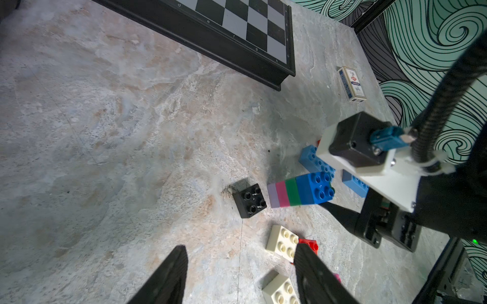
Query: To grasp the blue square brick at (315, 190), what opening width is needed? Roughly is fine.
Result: 39 mm
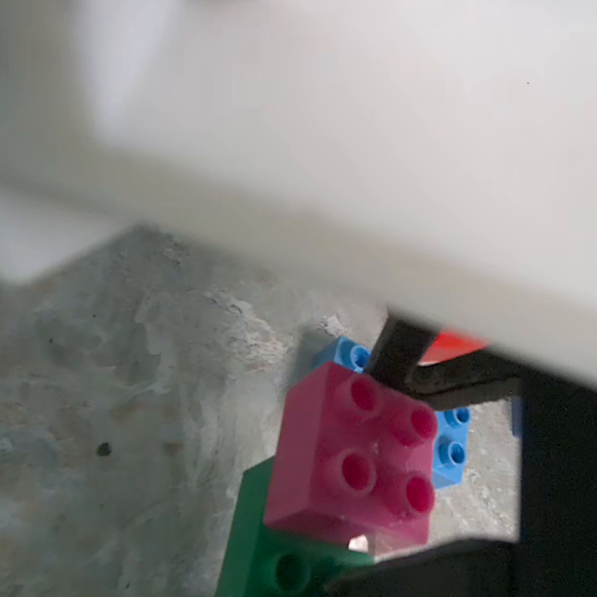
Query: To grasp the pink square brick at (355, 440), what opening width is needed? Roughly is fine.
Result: 32 mm
